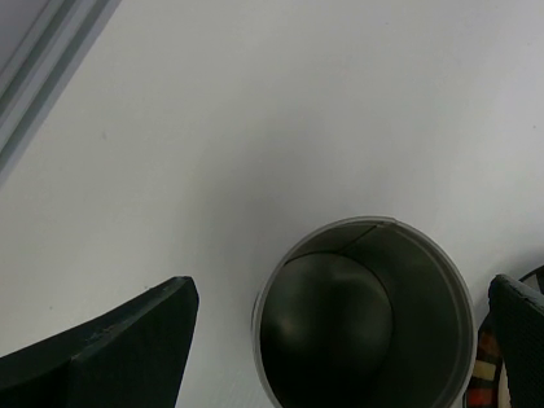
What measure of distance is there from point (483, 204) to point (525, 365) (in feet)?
1.01

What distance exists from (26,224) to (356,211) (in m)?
0.24

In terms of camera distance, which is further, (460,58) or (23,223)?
(460,58)

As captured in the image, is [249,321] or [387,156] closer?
[249,321]

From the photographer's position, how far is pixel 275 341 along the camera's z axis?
0.37 m

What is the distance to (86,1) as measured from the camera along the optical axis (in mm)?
425

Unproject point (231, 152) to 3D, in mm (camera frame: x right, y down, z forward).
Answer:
(-30, -39, 397)

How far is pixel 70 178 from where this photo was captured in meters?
0.39

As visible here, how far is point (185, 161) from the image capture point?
1.293 ft

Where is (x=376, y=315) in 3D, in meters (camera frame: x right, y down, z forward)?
(0.079, 0.084, 0.372)

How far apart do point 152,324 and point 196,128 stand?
0.29 metres

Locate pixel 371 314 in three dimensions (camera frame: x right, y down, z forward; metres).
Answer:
(0.075, 0.083, 0.373)

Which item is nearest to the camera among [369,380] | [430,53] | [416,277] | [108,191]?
[416,277]

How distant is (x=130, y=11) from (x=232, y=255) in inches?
8.26

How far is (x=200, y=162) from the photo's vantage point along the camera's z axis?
0.39 metres

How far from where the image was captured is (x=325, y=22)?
423mm

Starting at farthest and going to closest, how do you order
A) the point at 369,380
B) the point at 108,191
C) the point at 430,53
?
the point at 430,53 > the point at 108,191 > the point at 369,380

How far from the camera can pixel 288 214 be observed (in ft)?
1.27

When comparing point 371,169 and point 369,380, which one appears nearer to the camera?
point 369,380

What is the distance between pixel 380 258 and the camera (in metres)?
0.33

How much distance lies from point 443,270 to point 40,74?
1.097 ft

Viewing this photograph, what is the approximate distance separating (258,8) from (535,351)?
378mm

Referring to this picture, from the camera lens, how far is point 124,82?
0.41 m
